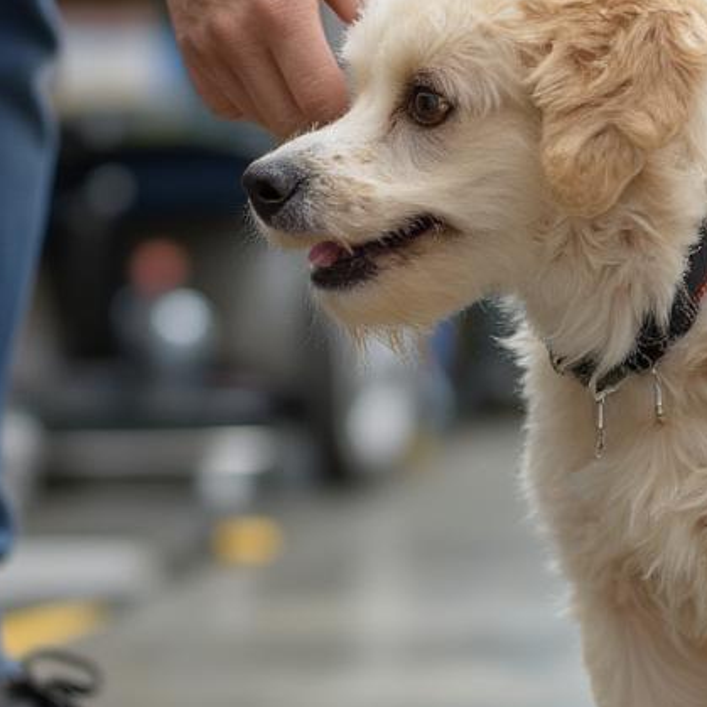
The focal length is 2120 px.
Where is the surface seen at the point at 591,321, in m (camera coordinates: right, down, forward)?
(0.17, -0.02, 1.55)

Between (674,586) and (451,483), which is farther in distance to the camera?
(451,483)

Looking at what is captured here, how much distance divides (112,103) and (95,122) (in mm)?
81

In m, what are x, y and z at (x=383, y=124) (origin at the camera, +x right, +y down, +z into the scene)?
(0.02, -0.17, 1.62)

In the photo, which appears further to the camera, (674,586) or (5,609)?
(5,609)

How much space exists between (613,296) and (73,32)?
527 cm

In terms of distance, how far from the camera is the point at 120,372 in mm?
7121

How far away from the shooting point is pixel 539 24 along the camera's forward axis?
1.56 m

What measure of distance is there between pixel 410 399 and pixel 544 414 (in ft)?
24.9

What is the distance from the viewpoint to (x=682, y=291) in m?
1.53

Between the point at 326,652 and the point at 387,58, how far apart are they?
2.26m

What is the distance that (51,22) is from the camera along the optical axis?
2.29 meters

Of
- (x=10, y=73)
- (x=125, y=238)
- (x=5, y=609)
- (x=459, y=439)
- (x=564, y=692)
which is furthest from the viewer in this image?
(x=459, y=439)

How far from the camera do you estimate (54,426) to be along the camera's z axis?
6.82 metres

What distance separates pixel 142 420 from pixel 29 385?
1.52 ft

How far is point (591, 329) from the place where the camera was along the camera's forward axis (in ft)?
5.09

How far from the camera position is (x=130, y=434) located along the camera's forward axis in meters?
6.88

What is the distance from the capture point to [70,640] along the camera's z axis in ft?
12.7

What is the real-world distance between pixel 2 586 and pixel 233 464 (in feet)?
8.01

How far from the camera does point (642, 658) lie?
1.65 metres

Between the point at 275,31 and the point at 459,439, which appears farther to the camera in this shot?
the point at 459,439

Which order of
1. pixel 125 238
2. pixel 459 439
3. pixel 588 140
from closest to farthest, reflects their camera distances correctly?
pixel 588 140 < pixel 125 238 < pixel 459 439

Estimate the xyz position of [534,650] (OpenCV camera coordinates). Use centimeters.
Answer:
(32, 53, 379)
